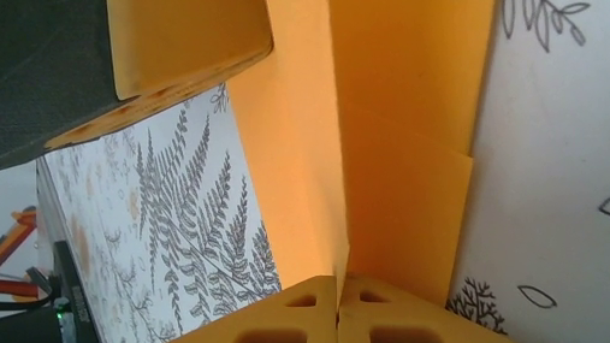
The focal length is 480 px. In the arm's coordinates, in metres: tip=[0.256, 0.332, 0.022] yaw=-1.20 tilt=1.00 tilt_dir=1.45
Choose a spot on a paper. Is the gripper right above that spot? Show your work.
Paper: at (396, 21)
Where the gripper would land: (371, 289)
Offset right in the picture ≈ 0.017 m
Offset up in the picture ≈ 0.052 m
Picture right, in the arm's axes = (cos(yaw), sin(yaw)) = (cos(-1.20), sin(-1.20)) = (0.362, -0.932)
Picture up, in the arm's axes = (-sin(yaw), cos(yaw)) = (0.932, 0.362)
Move = offset right × picture right + offset up × picture up = 0.017 × (0.362, -0.932) + 0.052 × (0.932, 0.362) = (0.055, 0.003) m
Goal = tip + move = (0.256, 0.332) + (0.055, 0.003) = (0.311, 0.335) m
Distance to move = √(0.055² + 0.003²) = 0.055 m
Lined up (within 0.02 m)? 0.055 ≥ 0.02, so no
